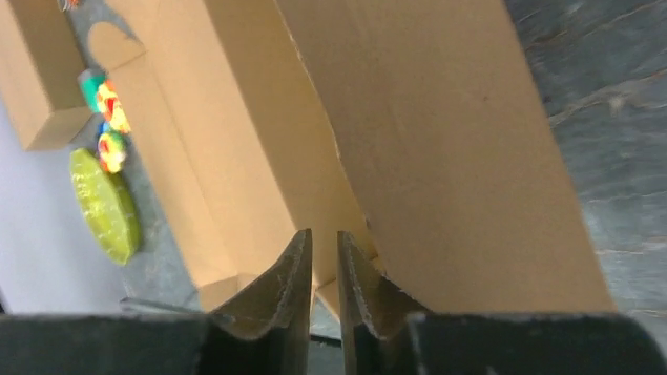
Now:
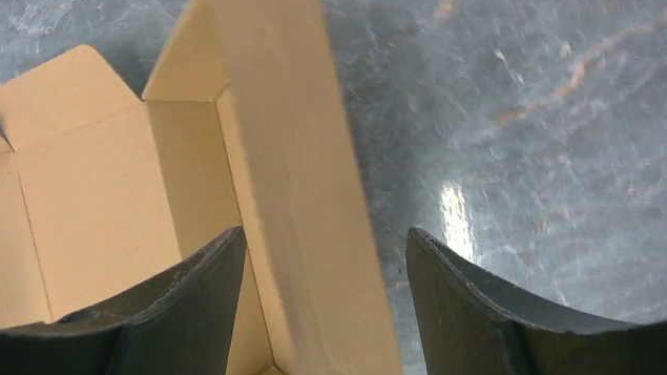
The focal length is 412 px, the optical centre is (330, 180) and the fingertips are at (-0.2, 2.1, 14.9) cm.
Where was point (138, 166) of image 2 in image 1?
[200, 26]
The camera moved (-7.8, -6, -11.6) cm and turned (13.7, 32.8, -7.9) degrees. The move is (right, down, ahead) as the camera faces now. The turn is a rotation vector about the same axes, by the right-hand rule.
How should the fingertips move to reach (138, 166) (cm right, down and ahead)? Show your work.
Match in image 1: (200, 26)
Lens distortion: small
Corrected for the turn = (200, 26) rotated by (-13.7, -32.8, 7.9) degrees = (-105, 50)
Disparity in x = -105 − 138 = -243 px
Pixels from centre = -105 − 330 = -435 px
Depth = (focal length × move right − pixels from centre × move ahead) ÷ disparity = (412 × (-7.8) − (-435) × (-11.6)) ÷ (-243) = (-3213.6 − 5046) ÷ (-243) = -8259.6 ÷ (-243) = 34.0 cm
Right of the camera ≈ -16.0 cm
Down from the camera ≈ -1.2 cm
Offset = (right, down, depth) − fingertips = (-16.0, -1.2, 34.0) − (-0.2, 2.1, 14.9) = (-15.8, -3.3, 19.1) cm
Between the fingers? no
